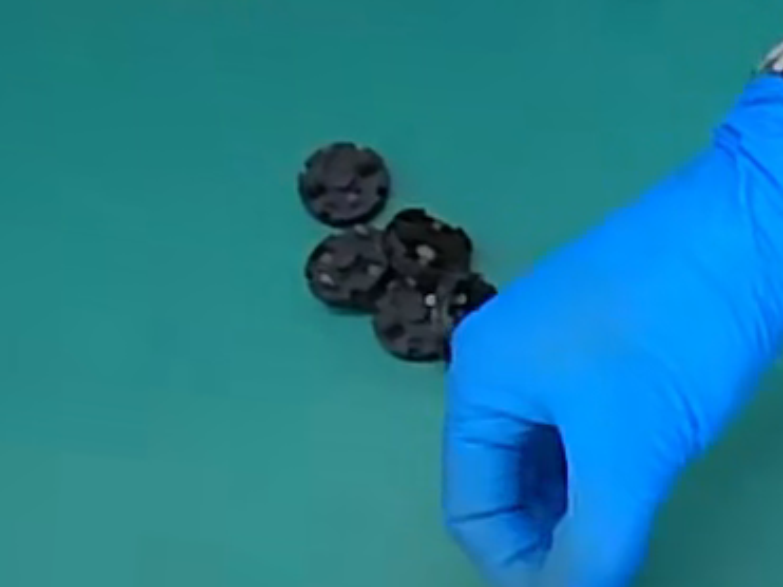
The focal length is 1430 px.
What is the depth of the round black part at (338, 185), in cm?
52.3
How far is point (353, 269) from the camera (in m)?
0.499
